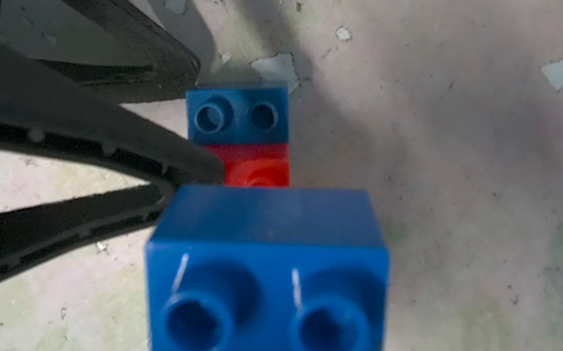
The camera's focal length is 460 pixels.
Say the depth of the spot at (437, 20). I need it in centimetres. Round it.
15 centimetres
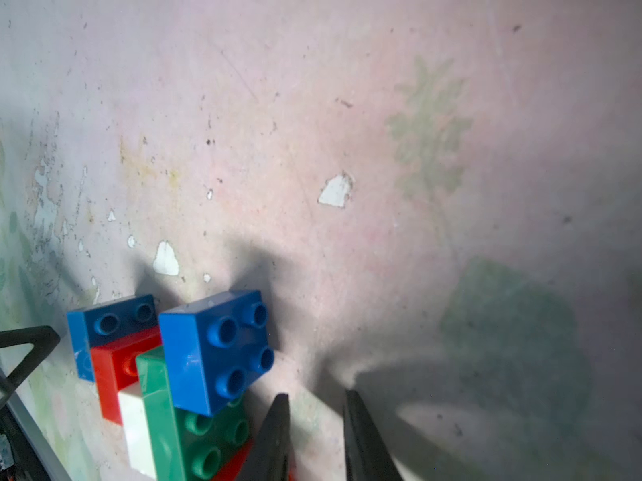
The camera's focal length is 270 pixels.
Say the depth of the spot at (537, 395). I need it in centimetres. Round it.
7 centimetres
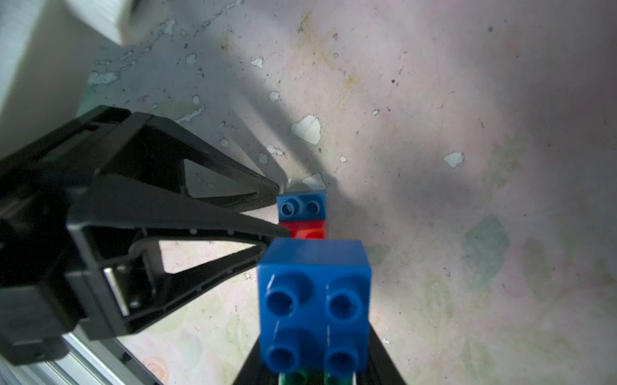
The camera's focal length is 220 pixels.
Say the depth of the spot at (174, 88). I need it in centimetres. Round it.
16 centimetres
